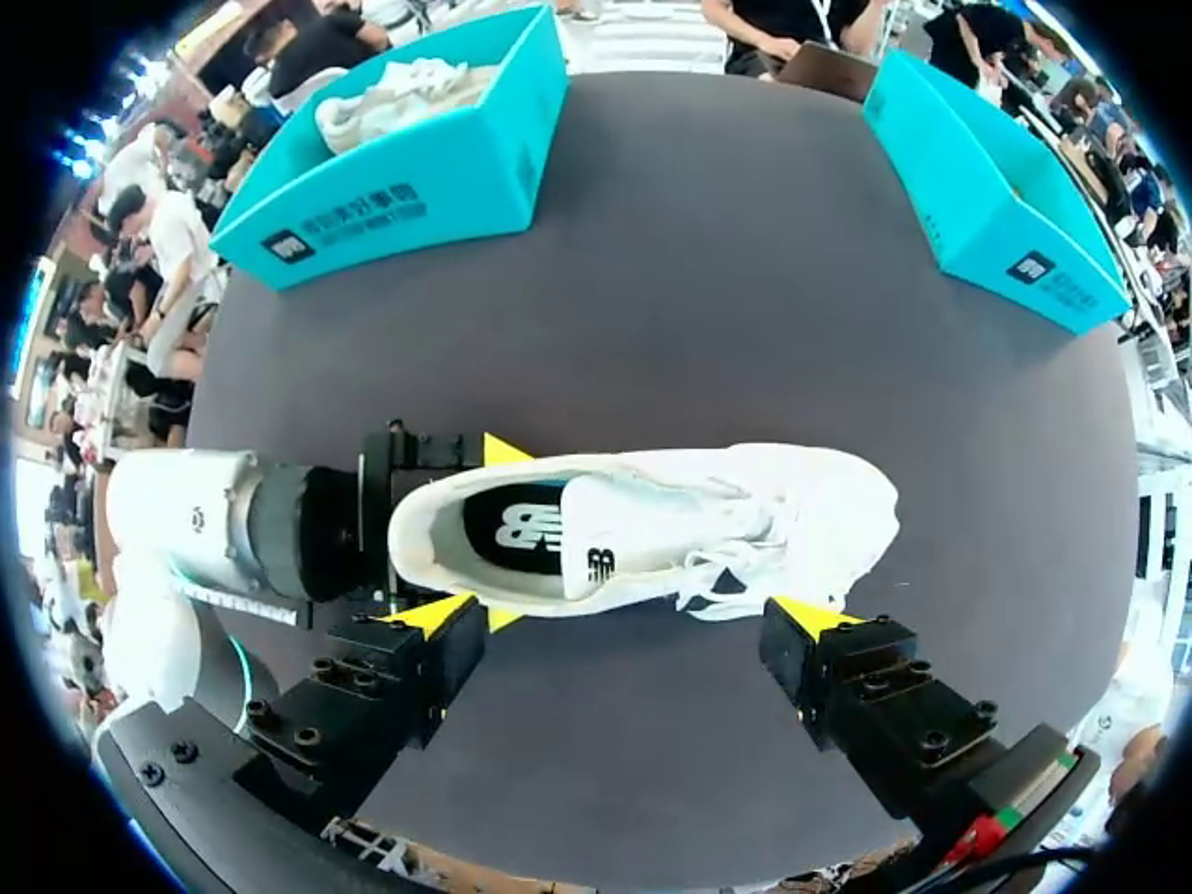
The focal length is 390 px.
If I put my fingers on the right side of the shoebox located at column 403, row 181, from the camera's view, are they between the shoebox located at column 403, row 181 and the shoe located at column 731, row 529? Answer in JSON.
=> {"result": "yes"}
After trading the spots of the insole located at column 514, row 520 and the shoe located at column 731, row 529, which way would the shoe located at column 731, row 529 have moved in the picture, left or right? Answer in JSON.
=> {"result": "left"}
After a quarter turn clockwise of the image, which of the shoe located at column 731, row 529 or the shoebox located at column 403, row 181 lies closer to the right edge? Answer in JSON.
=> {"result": "the shoebox"}
